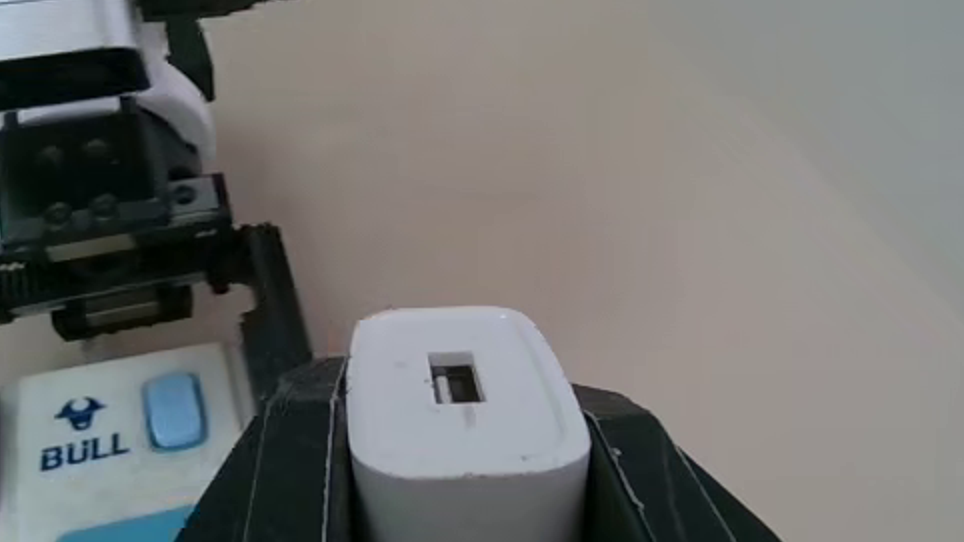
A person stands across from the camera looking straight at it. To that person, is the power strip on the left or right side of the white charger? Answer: right
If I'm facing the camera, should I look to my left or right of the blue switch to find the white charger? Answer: left
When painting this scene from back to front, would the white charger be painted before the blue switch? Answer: no
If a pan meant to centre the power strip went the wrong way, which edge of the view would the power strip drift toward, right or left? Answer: left
